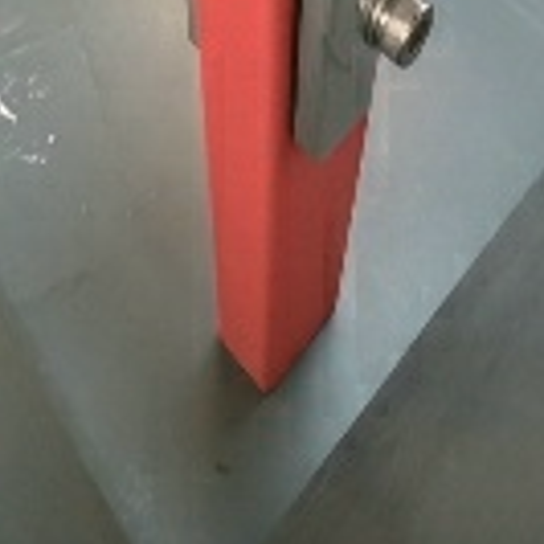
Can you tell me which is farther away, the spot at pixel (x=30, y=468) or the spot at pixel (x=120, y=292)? spot at pixel (x=120, y=292)
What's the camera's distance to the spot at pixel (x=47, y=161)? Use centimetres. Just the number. 26.2
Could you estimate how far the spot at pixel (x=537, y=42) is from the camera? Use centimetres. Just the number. 29.9
